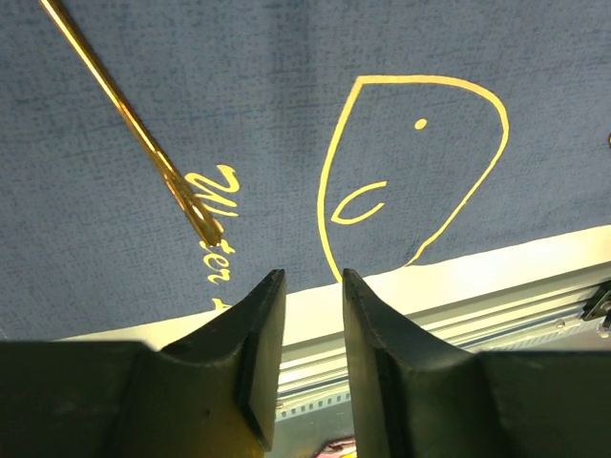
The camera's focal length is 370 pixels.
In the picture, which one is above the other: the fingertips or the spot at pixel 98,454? The fingertips
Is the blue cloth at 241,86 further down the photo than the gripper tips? No
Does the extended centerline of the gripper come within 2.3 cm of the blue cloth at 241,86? No
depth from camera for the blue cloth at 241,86 15.3 cm
